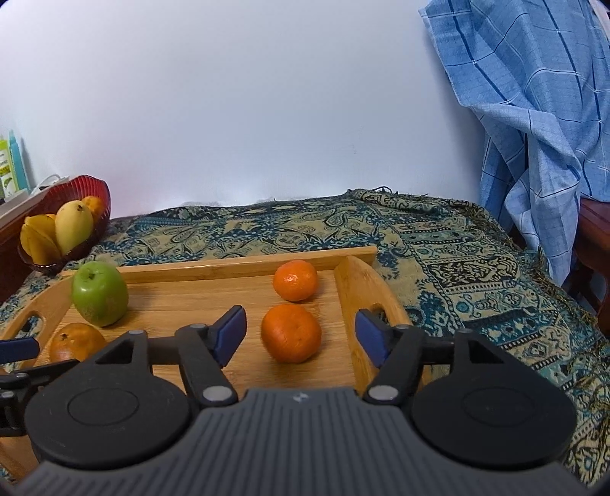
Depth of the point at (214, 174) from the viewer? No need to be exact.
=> 22 inches
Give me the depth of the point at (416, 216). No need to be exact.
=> 16 inches
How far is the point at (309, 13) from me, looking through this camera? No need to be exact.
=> 16 inches
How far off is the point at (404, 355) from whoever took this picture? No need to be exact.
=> 3 inches
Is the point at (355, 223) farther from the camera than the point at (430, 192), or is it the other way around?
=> The point at (430, 192)
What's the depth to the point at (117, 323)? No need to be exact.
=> 9 inches
